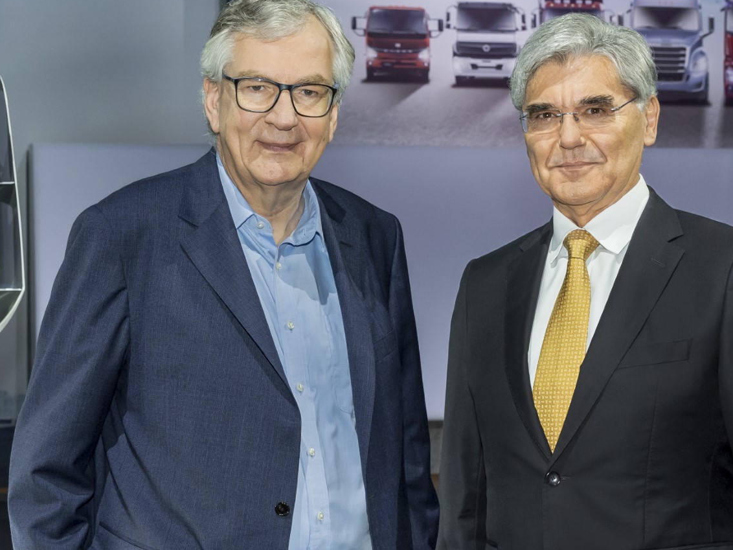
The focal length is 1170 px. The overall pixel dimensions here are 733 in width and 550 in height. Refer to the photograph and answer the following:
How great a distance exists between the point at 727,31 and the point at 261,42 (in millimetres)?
7738

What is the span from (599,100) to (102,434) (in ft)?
2.55

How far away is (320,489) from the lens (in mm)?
1508

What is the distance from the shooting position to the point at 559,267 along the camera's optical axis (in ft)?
5.48

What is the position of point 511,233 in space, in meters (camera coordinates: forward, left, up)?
(8.05, -0.96, 0.27)

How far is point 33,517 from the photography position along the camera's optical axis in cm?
140

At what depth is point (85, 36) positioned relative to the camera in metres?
7.93

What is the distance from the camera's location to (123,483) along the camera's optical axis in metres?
1.46

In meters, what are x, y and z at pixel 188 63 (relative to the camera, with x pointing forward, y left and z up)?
(8.18, 1.25, 1.48)

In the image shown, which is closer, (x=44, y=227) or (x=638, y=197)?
(x=638, y=197)

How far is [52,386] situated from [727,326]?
83 cm

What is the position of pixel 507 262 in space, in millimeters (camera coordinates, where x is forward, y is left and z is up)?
(1754, -204, 18)

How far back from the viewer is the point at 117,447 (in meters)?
1.49

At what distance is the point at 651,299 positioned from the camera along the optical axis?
1.53 metres

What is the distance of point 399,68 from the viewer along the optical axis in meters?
7.98

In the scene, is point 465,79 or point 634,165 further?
point 465,79

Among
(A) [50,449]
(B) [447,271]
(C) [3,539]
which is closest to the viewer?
(A) [50,449]

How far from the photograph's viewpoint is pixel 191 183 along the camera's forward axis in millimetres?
1579

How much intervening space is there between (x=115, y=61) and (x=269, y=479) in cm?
695

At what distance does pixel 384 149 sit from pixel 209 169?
6.27 m

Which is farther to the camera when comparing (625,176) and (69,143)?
(69,143)

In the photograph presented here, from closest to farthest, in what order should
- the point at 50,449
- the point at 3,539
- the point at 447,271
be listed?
the point at 50,449
the point at 3,539
the point at 447,271

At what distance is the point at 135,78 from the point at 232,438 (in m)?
6.91
